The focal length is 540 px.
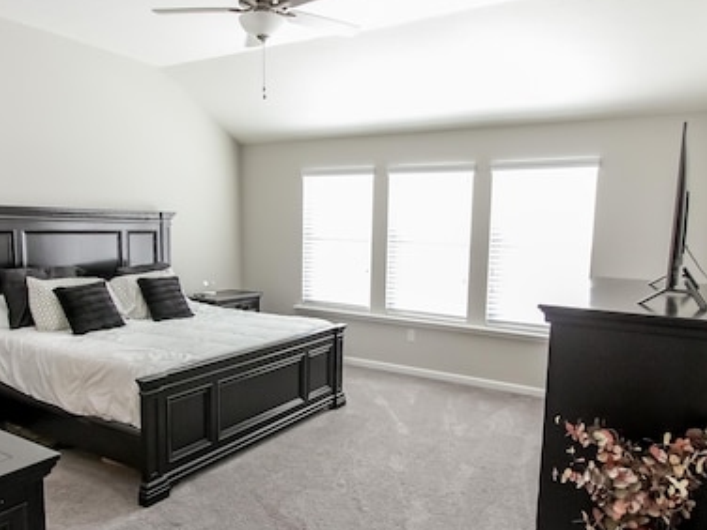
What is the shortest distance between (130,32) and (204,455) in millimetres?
3325

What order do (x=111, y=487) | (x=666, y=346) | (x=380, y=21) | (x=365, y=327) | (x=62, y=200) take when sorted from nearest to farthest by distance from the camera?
(x=666, y=346) → (x=111, y=487) → (x=380, y=21) → (x=62, y=200) → (x=365, y=327)

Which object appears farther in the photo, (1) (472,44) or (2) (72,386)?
(1) (472,44)

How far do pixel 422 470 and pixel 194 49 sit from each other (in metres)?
3.85

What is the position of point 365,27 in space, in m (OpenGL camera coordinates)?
(0.08, 1.73, -3.99)

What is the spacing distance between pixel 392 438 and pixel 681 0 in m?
3.34

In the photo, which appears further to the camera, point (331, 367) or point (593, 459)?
point (331, 367)

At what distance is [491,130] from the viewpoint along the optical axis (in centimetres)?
508

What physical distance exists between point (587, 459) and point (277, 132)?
4.90 metres

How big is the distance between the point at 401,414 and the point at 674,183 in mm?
2827

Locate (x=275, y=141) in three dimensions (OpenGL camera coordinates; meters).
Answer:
(-0.92, 1.43, -6.33)

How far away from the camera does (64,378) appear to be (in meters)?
3.22

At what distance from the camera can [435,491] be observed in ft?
10.2

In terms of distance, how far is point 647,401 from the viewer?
6.54ft

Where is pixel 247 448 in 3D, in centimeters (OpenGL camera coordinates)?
(-72, -124, -355)

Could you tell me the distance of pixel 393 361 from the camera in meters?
5.71

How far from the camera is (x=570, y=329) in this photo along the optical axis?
213cm

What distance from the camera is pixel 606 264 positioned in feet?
15.1

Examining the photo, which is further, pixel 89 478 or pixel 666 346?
pixel 89 478

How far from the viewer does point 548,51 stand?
395 centimetres

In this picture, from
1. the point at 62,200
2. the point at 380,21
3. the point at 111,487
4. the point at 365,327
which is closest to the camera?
the point at 111,487

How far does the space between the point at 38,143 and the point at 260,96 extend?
206cm

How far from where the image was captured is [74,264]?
15.3 ft
